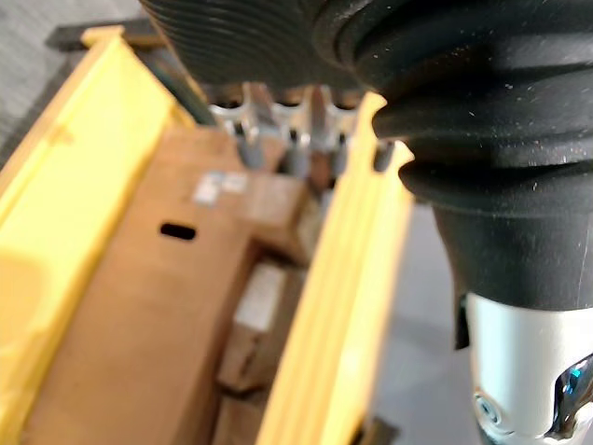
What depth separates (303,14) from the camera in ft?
0.228

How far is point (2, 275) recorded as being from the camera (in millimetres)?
397

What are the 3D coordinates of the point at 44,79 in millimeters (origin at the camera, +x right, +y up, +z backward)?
(-480, 271, -559)

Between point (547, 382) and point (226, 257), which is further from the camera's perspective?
point (226, 257)

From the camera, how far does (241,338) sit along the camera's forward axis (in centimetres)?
42.1

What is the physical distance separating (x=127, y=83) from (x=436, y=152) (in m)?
0.602

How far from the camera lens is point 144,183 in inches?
21.39

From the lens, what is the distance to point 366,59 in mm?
63

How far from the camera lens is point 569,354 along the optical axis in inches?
3.71

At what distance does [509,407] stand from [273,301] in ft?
1.118

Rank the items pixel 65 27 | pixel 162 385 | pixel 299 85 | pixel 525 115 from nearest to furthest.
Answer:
pixel 525 115 → pixel 299 85 → pixel 162 385 → pixel 65 27

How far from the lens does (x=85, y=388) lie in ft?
1.383

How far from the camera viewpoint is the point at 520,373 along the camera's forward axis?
107 millimetres

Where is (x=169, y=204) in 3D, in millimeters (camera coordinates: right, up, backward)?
(-224, 30, -508)

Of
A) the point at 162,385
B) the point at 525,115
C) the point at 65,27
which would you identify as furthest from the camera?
the point at 65,27

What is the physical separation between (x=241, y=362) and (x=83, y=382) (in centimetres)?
24.1

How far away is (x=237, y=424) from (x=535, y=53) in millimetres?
505

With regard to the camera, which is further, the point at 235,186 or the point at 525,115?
the point at 235,186

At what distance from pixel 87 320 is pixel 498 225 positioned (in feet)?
1.898

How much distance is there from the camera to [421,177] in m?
0.076

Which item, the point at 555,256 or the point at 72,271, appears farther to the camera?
the point at 72,271

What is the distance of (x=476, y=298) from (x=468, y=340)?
0.171 ft

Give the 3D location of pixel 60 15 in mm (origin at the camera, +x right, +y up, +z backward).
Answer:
(-455, 398, -563)
